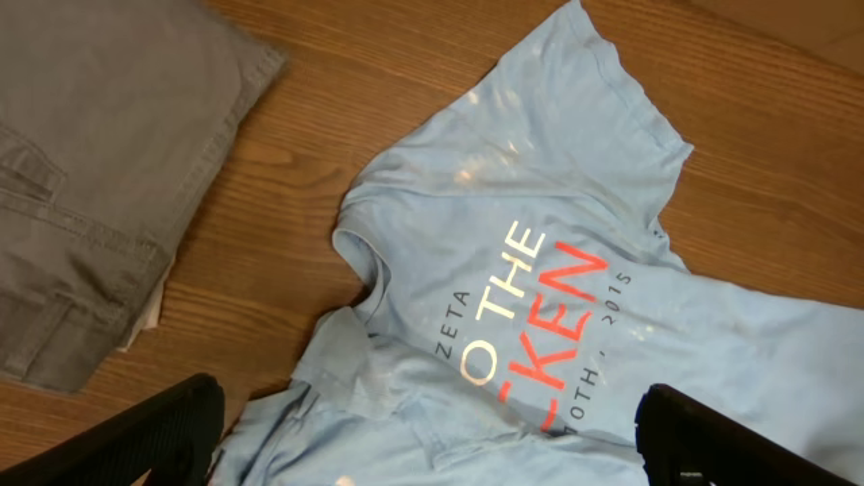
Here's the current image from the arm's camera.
If I want the fingers aimed exactly at the grey garment seen at (137, 78), how do I shift them without going forward, in centimetres? Reply in plain English.

The in-plane displacement between the gripper axis and the grey garment seen at (137, 78) amounts to 18.1 cm left and 4.6 cm up.

Please estimate how far the T-shirt seen at (502, 240) lies ahead of the gripper tips along its pointing axis. [centimetres] Reply in plain English.

The approach depth from the fingertips to the T-shirt seen at (502, 240) is about 27.3 cm.

Tell me whether the jaws would still fall short of the grey garment seen at (137, 78) once pushed 12 cm along their axis.

yes

The T-shirt seen at (502, 240) right of the gripper?

yes

